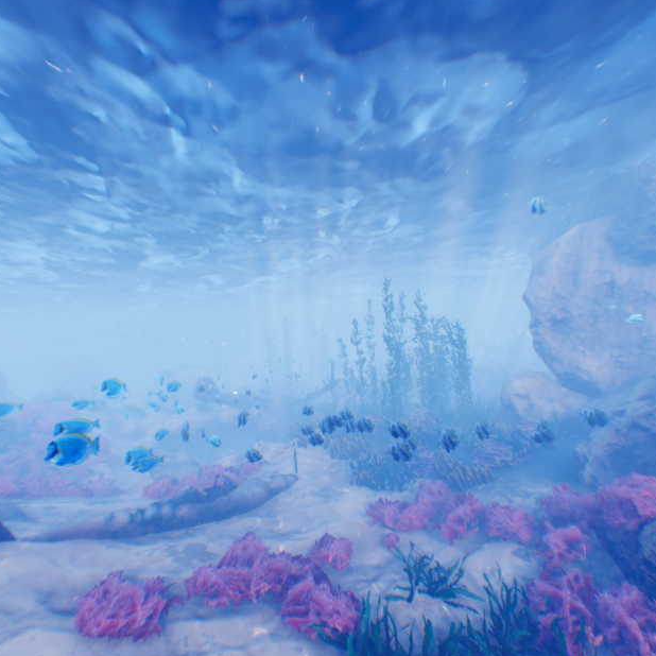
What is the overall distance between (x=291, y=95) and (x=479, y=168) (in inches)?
363

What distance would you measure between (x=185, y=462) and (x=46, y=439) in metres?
7.24

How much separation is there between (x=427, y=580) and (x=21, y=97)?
1619 cm

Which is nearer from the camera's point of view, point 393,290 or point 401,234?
point 401,234

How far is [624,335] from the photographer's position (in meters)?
14.5

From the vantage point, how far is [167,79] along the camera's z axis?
30.1 ft

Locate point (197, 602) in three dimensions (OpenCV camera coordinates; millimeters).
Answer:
(-2547, 5389, 6691)

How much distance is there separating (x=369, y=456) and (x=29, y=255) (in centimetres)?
2633

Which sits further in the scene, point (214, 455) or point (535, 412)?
point (214, 455)

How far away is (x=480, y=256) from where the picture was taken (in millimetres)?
31829

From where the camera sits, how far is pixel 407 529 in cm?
957

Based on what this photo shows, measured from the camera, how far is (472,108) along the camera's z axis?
1100 cm

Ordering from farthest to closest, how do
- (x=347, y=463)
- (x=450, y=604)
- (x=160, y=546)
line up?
(x=347, y=463) → (x=160, y=546) → (x=450, y=604)

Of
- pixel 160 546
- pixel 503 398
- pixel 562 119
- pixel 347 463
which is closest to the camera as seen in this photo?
pixel 160 546

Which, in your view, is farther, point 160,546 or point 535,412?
point 535,412

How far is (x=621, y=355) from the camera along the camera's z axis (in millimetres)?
14382

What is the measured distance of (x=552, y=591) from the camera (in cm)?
618

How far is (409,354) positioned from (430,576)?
33505 mm

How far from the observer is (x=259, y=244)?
24289 mm

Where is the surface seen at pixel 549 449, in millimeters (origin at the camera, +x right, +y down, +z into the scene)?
(8203, 4496, 12447)

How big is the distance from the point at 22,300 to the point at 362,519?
4953cm

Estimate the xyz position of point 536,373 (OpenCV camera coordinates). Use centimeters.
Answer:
(1013, 219, 1633)

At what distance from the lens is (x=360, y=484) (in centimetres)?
1322
